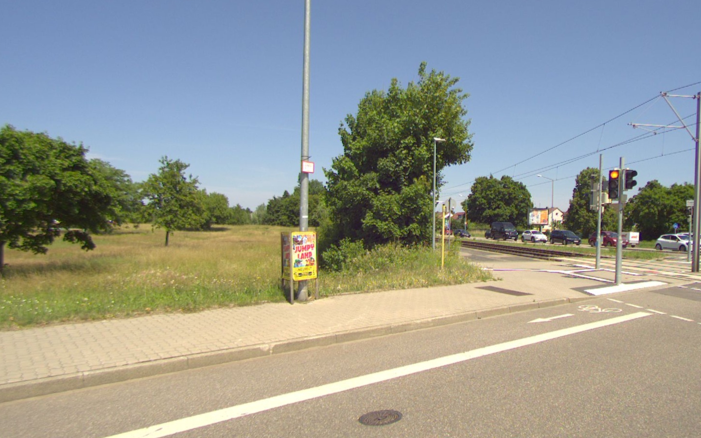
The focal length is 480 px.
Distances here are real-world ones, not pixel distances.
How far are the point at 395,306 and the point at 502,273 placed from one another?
7169 mm

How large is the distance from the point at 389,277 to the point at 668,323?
5791 mm

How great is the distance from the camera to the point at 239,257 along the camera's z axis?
106 feet

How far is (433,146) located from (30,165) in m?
17.5

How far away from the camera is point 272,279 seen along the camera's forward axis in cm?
965

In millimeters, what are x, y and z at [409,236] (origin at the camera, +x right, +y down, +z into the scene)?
(2816, 769, 22647)

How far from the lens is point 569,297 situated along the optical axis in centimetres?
1027

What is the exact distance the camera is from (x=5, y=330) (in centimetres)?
636

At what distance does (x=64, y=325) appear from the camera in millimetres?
6636

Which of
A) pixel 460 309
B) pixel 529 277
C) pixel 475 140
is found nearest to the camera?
pixel 460 309

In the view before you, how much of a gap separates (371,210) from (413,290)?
13425mm

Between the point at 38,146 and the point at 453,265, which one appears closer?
the point at 453,265

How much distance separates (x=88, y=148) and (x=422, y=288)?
1908 centimetres

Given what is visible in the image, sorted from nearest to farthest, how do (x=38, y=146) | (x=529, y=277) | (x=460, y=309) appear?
(x=460, y=309)
(x=529, y=277)
(x=38, y=146)

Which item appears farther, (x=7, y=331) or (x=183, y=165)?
(x=183, y=165)

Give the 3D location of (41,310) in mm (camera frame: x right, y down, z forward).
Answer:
(-4323, 1240, 6952)

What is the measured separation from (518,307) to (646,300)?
3.51m

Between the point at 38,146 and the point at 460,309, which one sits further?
the point at 38,146

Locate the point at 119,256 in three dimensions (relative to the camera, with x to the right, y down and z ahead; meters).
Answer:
(-14.22, 2.26, 30.57)

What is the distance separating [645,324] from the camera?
7.62 m

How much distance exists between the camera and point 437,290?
34.0 ft

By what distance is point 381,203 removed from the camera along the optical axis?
22.4 m

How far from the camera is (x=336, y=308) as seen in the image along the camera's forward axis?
8218 mm
